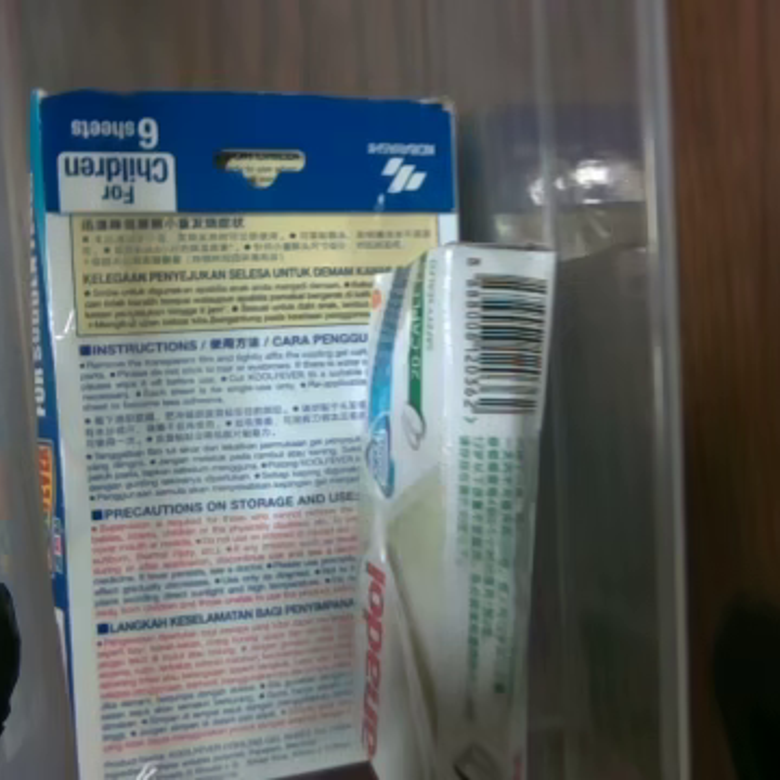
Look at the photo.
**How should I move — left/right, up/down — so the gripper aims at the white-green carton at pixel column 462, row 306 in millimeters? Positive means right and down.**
18, -31

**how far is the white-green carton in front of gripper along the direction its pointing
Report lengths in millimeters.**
53

